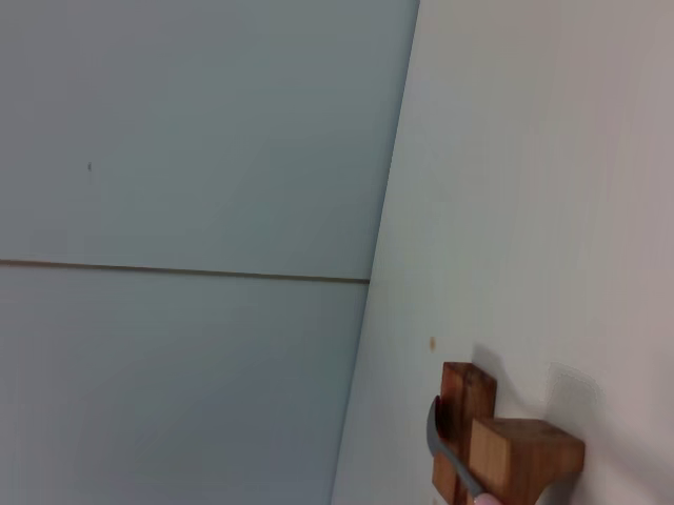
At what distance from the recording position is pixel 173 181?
472 millimetres

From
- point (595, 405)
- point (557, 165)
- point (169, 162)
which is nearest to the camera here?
point (595, 405)

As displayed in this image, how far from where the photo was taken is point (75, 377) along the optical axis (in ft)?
1.636

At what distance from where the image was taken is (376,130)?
0.491 metres

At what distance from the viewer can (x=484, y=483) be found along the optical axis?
0.239 meters

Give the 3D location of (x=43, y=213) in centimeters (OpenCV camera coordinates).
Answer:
(-21.5, -2.9, 46.0)

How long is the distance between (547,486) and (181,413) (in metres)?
0.352

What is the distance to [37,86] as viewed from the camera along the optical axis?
1.447 feet

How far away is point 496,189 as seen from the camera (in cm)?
30.8

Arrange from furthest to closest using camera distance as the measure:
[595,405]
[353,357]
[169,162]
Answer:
[353,357] → [169,162] → [595,405]

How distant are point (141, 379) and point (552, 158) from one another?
376mm

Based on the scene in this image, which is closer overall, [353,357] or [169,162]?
[169,162]

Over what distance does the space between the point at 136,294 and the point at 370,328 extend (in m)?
0.182

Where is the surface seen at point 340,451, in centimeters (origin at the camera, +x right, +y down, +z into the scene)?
(-0.3, 17.5, 56.6)

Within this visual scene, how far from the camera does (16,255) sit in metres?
0.462

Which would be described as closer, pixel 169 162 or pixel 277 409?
pixel 169 162

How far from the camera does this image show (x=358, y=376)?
532 mm

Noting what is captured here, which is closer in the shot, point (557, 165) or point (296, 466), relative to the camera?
point (557, 165)

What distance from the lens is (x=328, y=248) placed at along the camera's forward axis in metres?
0.506

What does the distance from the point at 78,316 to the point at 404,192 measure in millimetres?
262

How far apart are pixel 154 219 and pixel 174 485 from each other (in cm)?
23.2

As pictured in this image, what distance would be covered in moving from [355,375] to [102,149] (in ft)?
0.873

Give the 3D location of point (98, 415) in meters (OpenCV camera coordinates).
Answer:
(-0.195, 0.128, 0.511)
